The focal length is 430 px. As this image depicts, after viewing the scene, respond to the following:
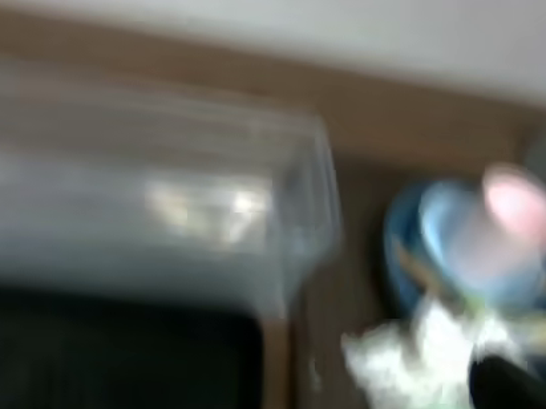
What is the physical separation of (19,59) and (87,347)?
36.7cm

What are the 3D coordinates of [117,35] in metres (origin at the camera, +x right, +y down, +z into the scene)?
(-0.204, -0.222, 0.572)

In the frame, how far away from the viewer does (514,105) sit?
67.2 centimetres

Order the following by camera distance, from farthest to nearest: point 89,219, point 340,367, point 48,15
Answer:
point 48,15 > point 89,219 > point 340,367

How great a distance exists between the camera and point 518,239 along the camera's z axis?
13.59 inches

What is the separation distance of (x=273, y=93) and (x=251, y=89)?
2.8 centimetres

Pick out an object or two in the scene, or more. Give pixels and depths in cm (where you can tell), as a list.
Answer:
- clear tub [100, 190]
- tissue [412, 364]: 32.6 cm

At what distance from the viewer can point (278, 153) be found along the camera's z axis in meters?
0.387

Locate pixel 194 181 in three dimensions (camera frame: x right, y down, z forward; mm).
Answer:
(-76, -22, 422)

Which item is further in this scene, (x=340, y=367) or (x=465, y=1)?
(x=465, y=1)

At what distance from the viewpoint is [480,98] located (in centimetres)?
66.1

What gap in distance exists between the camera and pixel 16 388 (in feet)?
0.244

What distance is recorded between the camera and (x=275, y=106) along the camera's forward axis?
21.25 inches

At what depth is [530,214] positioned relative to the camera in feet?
1.242

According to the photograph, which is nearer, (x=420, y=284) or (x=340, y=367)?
(x=340, y=367)

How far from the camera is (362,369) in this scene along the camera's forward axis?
13.20 inches

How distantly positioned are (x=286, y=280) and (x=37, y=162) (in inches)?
10.01

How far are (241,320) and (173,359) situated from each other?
0.192 ft
